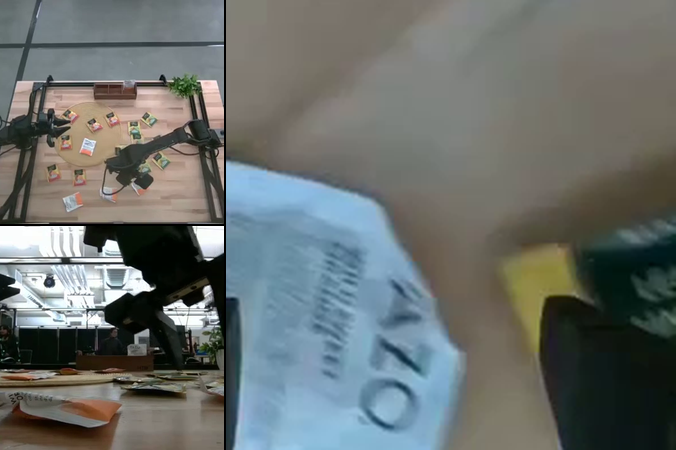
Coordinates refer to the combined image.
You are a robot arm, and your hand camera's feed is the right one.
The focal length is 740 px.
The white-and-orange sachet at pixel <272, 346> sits 13.8 cm from the camera.
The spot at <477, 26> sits 13.1 cm from the camera.
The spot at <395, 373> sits 13.7 cm from the camera.
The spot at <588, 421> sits 9.5 cm from the camera.
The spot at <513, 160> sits 13.4 cm from the camera.
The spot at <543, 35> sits 13.0 cm from the camera.
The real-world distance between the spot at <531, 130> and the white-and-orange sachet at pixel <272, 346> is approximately 6.2 cm.
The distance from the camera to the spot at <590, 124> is 13.2 cm.
